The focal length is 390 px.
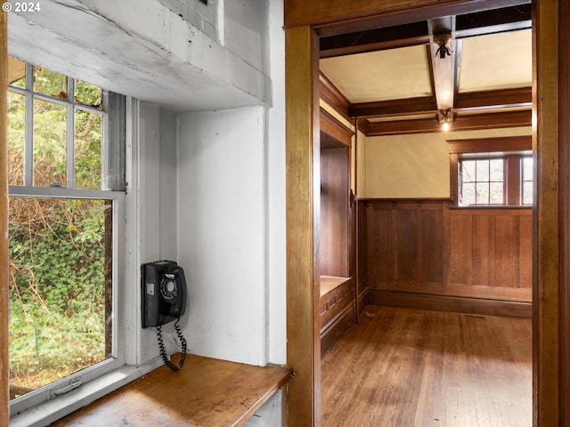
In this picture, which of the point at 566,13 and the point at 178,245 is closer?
the point at 566,13

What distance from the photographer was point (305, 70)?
5.56 feet

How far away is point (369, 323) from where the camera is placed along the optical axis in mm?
4848

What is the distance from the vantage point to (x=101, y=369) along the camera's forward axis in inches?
61.7

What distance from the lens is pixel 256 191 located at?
176 cm

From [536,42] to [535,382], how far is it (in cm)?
122

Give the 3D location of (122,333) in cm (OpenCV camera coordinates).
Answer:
(-70, 52, 168)

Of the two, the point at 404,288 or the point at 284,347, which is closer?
the point at 284,347

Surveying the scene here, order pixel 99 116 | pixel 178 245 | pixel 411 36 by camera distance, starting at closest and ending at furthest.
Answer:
1. pixel 99 116
2. pixel 178 245
3. pixel 411 36

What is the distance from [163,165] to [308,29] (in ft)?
2.95

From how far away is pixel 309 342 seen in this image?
5.54 ft

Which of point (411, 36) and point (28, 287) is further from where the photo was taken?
point (411, 36)

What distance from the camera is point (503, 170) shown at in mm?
5215

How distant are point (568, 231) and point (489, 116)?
4.45 meters

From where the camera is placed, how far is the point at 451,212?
5398 mm

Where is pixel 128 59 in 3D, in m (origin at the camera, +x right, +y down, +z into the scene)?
(-0.48, -0.48, 1.20)

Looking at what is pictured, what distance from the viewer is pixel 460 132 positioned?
531 cm

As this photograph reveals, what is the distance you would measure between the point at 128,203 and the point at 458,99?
403cm

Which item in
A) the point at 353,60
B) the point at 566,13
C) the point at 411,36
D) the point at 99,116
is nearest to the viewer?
the point at 566,13

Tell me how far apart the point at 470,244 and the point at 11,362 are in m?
5.29

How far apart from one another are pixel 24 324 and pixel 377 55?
9.79 feet

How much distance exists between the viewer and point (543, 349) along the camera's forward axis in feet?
4.45

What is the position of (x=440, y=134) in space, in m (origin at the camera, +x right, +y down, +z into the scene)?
(2.17, -1.10, 5.42)
